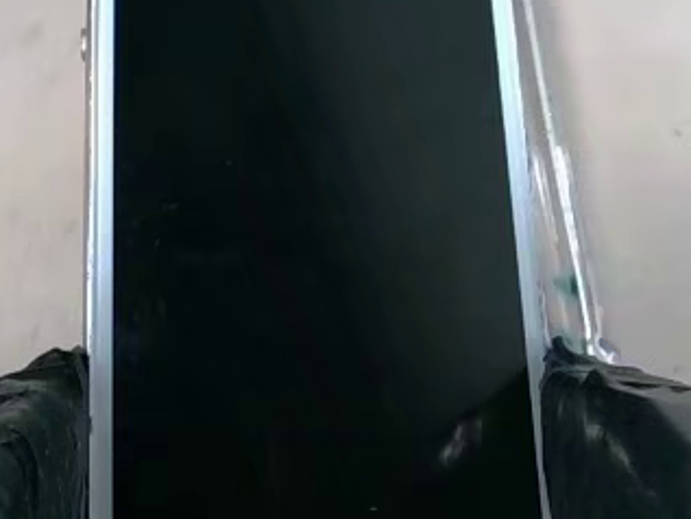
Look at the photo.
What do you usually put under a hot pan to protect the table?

A trivet

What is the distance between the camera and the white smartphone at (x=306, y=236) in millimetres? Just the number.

105

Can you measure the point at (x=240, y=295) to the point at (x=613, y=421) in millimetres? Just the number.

43

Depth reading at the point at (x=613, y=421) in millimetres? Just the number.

85

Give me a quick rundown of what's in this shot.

A flat device with a dark, glossy front and pale edges fills most of the frame, lying on a light surface. A clear, shiny strip runs along its right side. Two black-wrapped gripper fingers come in at the lower left and lower right.

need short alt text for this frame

Dark-screened device between black gripper fingers

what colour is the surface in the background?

It's a pale beige-grey.

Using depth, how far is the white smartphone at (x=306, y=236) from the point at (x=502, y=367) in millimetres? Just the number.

28

